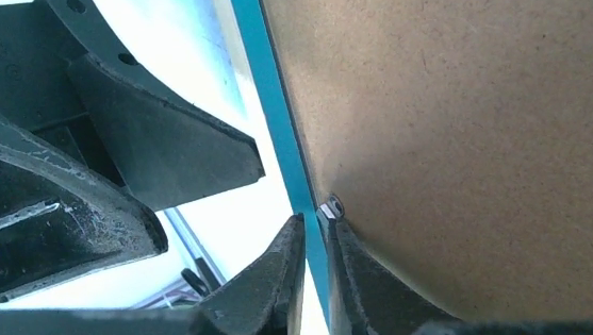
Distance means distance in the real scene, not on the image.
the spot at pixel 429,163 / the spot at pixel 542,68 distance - 37 mm
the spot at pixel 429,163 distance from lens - 101 mm
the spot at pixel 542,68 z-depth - 68 mm
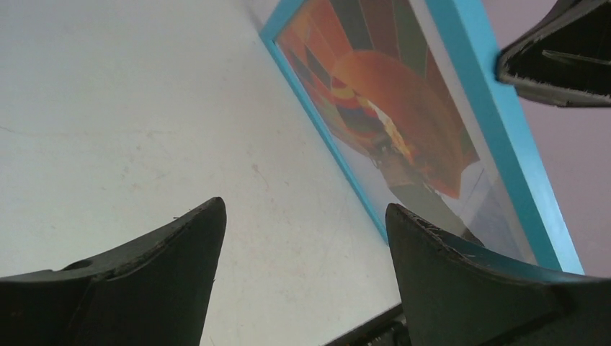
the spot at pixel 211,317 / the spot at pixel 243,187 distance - 159 mm
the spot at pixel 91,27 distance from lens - 320 mm
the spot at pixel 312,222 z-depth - 474 mm
